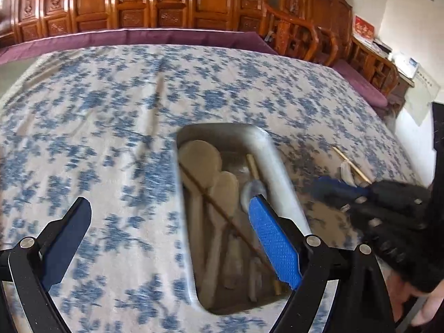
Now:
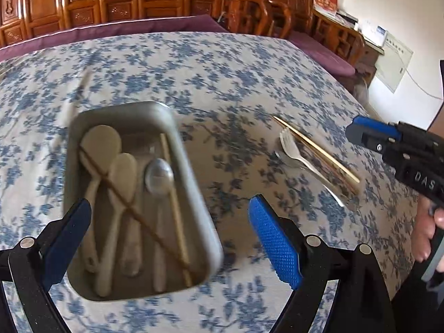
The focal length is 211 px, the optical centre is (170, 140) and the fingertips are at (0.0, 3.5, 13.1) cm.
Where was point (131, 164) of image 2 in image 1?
[232, 183]
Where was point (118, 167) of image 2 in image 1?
[218, 184]
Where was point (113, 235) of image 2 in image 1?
[216, 250]
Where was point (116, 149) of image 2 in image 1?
[216, 166]
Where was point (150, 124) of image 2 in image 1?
[242, 145]
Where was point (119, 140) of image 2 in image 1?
[219, 158]
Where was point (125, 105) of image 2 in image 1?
[222, 124]
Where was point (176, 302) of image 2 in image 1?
[265, 309]
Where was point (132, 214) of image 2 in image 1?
[234, 230]
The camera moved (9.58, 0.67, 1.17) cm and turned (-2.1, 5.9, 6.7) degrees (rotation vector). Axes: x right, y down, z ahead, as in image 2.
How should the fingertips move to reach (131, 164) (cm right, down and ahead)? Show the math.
Match in image 1: (232, 183)
Lens distortion: small
With the camera's turn undone = (232, 183) rotated by (2.1, -5.9, -6.7) degrees = (213, 168)
Shift in x = 213 − 131 = 82 px
Pixels from centre = 213 − 170 = 43 px
Depth = (focal length × move right − pixels from centre × move ahead) / shift = (211 × 9.58 − 43 × 1.17) / 82 = (2021.38 − 50.31) / 82 = 1971.07 / 82 = 24.0 cm
Right of the camera ≈ -4.6 cm
Down from the camera ≈ 2.8 cm
Offset = (right, down, depth) − fingertips = (-4.6, 2.8, 24.0) − (0.0, 3.5, 13.1) = (-4.6, -0.7, 10.9) cm
If I closed now, would that point be between the fingertips? no
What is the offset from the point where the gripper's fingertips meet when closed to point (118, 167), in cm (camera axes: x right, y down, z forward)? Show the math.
Match in image 1: (218, 184)
Lens distortion: small
With the camera's turn undone = (218, 184) rotated by (2.1, -5.9, -6.7) degrees = (200, 171)
Shift in x = 200 − 118 = 82 px
Pixels from centre = 200 − 170 = 30 px
Depth = (focal length × move right − pixels from centre × move ahead) / shift = (211 × 9.58 − 30 × 1.17) / 82 = (2021.38 − 35.1) / 82 = 1986.28 / 82 = 24.2 cm
Right of the camera ≈ -6.1 cm
Down from the camera ≈ 3.1 cm
Offset = (right, down, depth) − fingertips = (-6.1, 3.1, 24.2) − (0.0, 3.5, 13.1) = (-6.1, -0.4, 11.1) cm
If I closed now, would that point be between the fingertips? no
